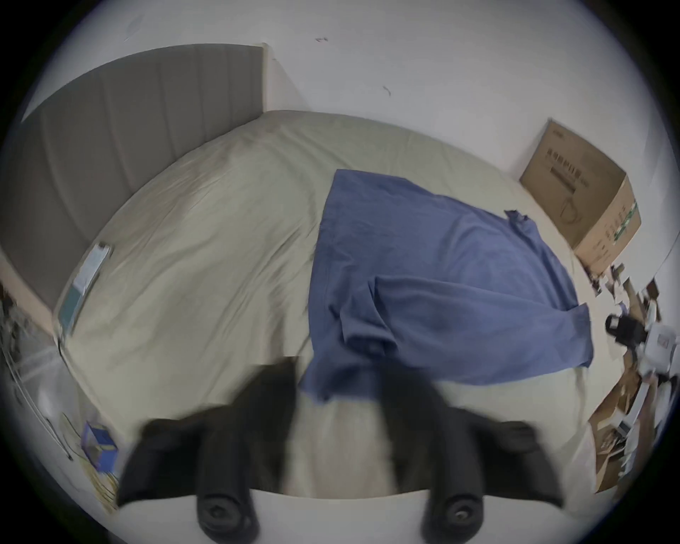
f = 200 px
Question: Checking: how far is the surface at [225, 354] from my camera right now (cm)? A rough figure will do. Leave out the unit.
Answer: 16

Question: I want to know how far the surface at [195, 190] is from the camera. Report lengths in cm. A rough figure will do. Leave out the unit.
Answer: 30

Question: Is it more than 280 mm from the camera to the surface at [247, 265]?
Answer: nope

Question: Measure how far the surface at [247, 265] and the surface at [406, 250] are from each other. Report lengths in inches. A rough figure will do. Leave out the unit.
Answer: 8

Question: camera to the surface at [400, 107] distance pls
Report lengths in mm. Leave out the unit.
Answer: 731

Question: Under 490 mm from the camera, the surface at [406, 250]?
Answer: yep

